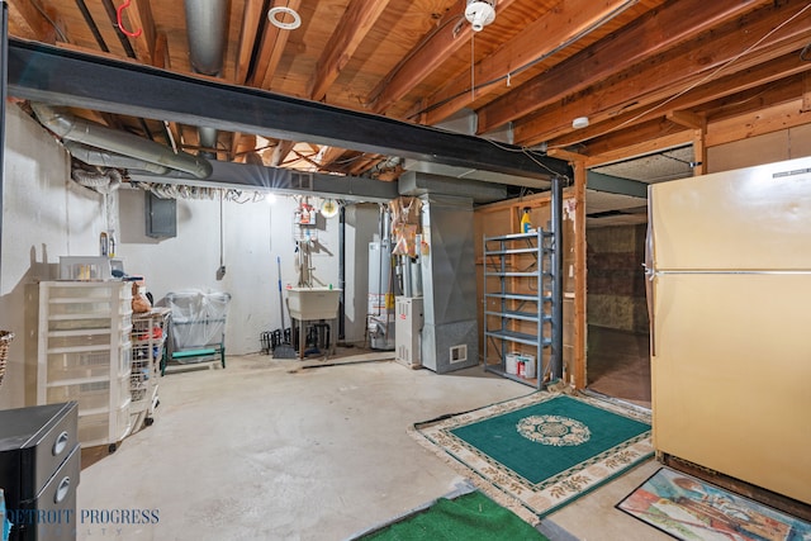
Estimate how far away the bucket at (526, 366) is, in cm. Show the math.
Edges: (527, 355), (527, 378)
Actual size ≈ 28.1 cm
Size in pixels = 378 − 355 = 23 px
Focal length ≈ 360 px
Distance = focal length × actual size ÷ size in pixels = 360 × 28.1 ÷ 23 = 439.8 cm
